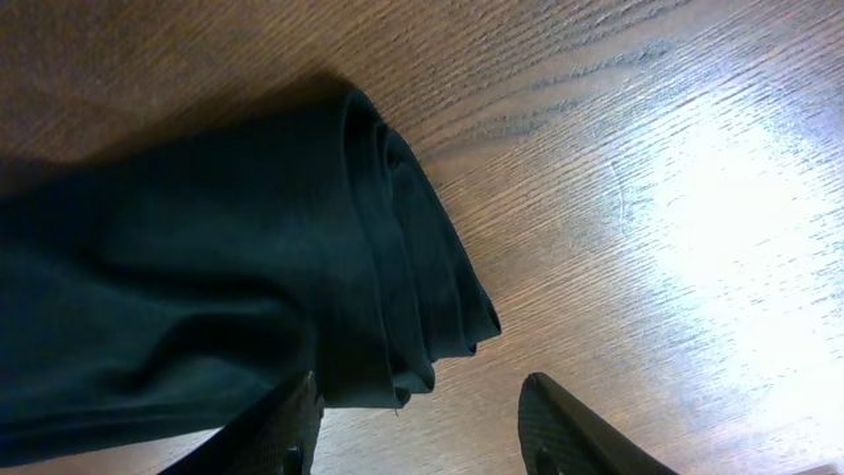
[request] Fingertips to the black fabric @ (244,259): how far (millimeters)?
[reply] That's about 113 mm.
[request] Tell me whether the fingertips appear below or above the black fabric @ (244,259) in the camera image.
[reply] The fingertips appear below the black fabric @ (244,259) in the camera image.
